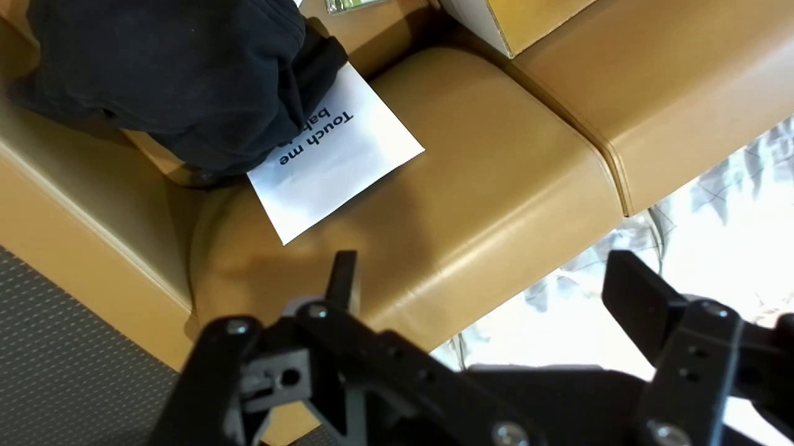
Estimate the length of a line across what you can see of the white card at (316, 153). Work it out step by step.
Actual size ≈ 22.6 cm
Edge pixels: (257, 194), (386, 106)
Size in the image = √((386 − 257)² + (194 − 106)²) = 156 px
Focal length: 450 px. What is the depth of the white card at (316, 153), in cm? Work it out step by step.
Depth = focal length × actual size ÷ size in the image = 450 × 22.6 ÷ 156 = 65.2 cm
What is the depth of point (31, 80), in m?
0.560
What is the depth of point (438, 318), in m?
0.604
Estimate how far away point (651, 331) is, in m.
0.132
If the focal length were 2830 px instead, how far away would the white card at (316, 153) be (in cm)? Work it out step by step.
Depth = focal length × actual size ÷ size in the image = 2830 × 22.6 ÷ 156 = 410.0 cm
